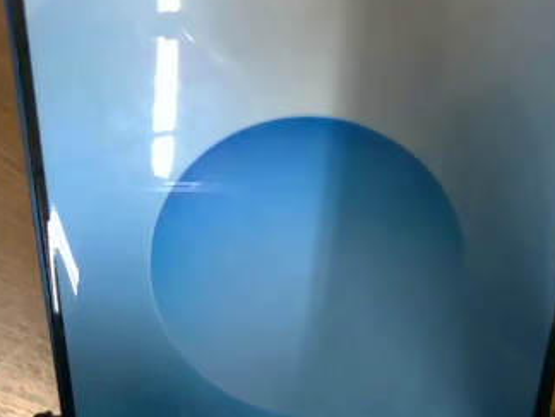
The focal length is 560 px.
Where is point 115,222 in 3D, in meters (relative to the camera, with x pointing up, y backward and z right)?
(-0.002, -0.081, -0.023)

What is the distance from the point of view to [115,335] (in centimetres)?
8.5

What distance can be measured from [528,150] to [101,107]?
0.059 m

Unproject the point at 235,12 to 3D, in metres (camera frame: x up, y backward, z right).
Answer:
(0.025, -0.075, -0.005)

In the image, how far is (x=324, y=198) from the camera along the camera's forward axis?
80mm

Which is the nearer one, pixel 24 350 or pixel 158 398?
pixel 158 398

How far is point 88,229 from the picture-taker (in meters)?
0.081

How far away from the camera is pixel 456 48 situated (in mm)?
75

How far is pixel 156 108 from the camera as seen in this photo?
0.255 feet

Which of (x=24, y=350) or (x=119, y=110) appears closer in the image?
(x=119, y=110)

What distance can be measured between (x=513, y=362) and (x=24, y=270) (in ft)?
0.760

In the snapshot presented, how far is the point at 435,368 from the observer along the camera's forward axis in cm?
8.4

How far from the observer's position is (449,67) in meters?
0.075

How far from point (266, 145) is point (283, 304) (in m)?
0.024

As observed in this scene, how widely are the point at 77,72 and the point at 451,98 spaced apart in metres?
0.050

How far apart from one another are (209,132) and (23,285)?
21.6 centimetres

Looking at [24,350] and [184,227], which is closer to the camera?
[184,227]

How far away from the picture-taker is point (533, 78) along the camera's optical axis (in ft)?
0.245

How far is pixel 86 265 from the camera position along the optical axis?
0.270 ft

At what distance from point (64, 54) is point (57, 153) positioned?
13mm

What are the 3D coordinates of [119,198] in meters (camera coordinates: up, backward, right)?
(0.001, -0.080, -0.022)
